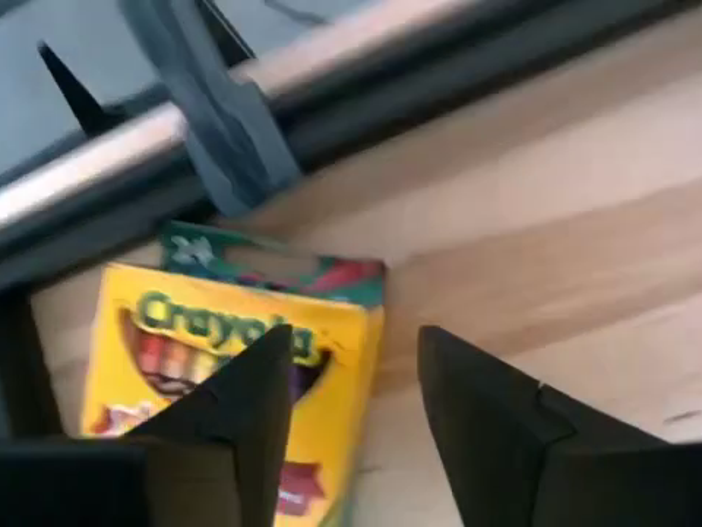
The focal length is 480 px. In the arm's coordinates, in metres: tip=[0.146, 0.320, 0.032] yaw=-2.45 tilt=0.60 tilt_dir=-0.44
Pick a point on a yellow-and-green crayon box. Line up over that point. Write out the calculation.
Yellow-and-green crayon box: at (332, 406)
Where the gripper would land: (362, 350)
Gap right in the picture ≈ -0.007 m
Gap up in the picture ≈ -0.013 m
Picture right, in the arm's axes = (cos(yaw), sin(yaw)) = (cos(-2.45), sin(-2.45)) = (-0.770, -0.638)
Picture up, in the arm's axes = (-sin(yaw), cos(yaw)) = (0.638, -0.770)
Move = gap right * picture right + gap up * picture up = -0.007 * (-0.770, -0.638) + (-0.013) * (0.638, -0.770) = (-0.003, 0.014) m
Goal = tip + move = (0.146, 0.320) + (-0.003, 0.014) = (0.143, 0.334) m
Length of the move = sqrt((-0.003)^2 + 0.014^2) = 0.014 m
Lined up before the move (within 0.02 m)? 0.014 < 0.02, so yes
